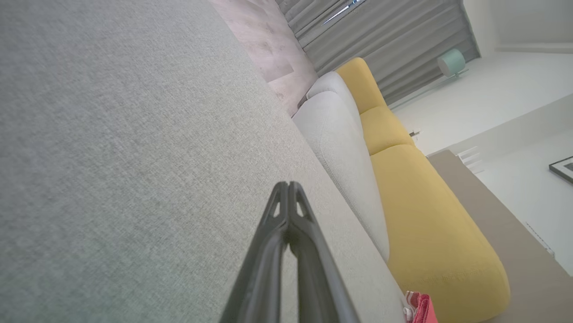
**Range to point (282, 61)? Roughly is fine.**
Looks like 199 centimeters.

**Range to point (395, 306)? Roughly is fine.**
Looks like 44 centimeters.

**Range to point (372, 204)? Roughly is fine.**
Looks like 79 centimeters.

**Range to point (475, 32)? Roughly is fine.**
Looks like 274 centimeters.

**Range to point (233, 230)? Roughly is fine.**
Looks like 18 centimeters.

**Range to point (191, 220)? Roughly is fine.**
Looks like 15 centimeters.

